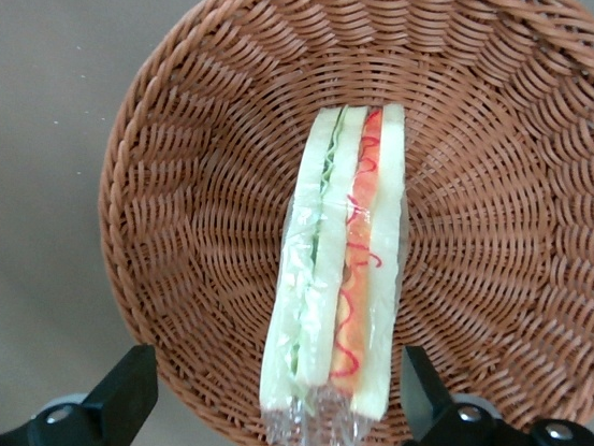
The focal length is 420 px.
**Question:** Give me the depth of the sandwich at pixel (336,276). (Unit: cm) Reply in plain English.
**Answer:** Roughly 17.1cm from the viewpoint.

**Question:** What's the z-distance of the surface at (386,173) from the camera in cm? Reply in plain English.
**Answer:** Its depth is about 19.1cm.

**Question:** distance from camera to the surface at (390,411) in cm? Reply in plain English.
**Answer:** I'd estimate 26.8cm.

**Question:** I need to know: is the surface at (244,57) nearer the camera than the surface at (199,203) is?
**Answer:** yep

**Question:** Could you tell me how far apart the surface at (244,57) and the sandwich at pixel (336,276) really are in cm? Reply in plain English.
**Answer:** I get 13.1cm.

